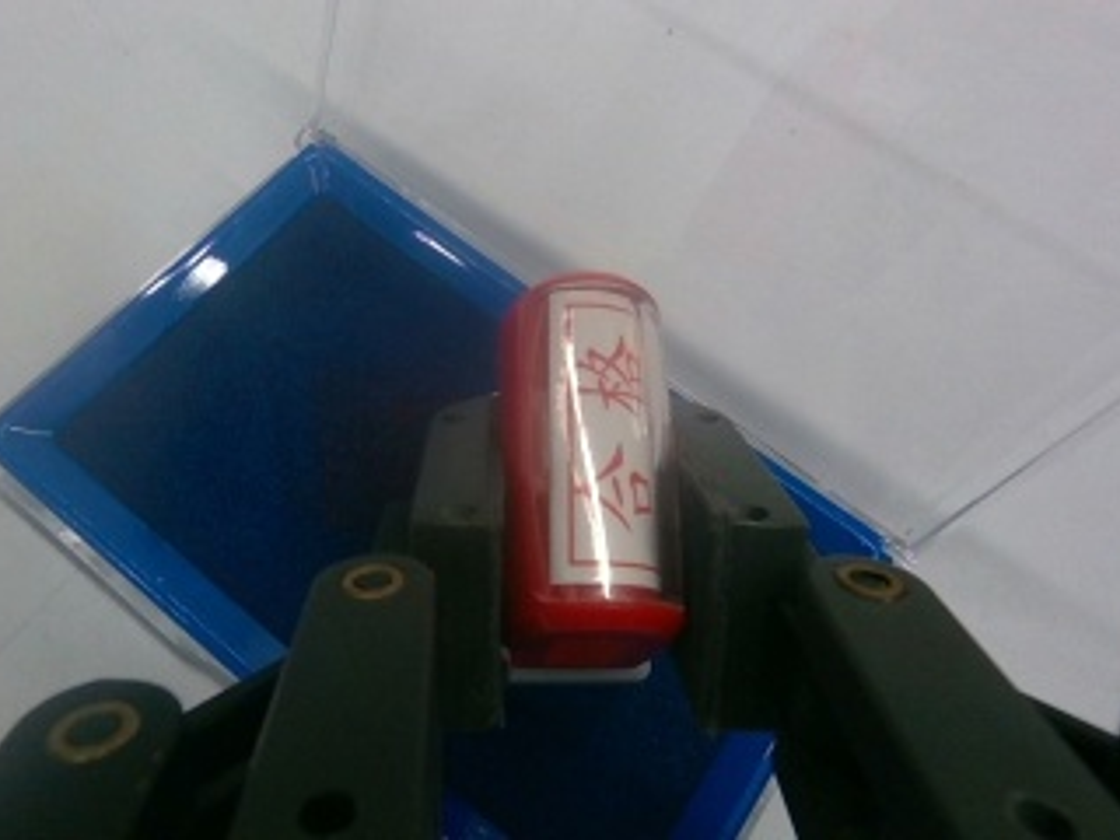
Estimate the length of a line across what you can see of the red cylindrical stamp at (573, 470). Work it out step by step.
Real size ≈ 1.9 cm
Edge pixels: (506, 472), (674, 469)
Size in the image = sqrt((674 - 506)^2 + (472 - 469)^2) = 168 px
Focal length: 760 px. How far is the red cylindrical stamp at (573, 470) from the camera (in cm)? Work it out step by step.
Distance = focal length * real size / size in the image = 760 * 1.9 / 168 = 8.6 cm
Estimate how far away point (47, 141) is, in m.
0.16
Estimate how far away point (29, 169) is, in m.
0.16
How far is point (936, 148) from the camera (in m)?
0.18
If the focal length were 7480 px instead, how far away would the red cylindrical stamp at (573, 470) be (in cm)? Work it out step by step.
Distance = focal length * real size / size in the image = 7480 * 1.9 / 168 = 84.6 cm
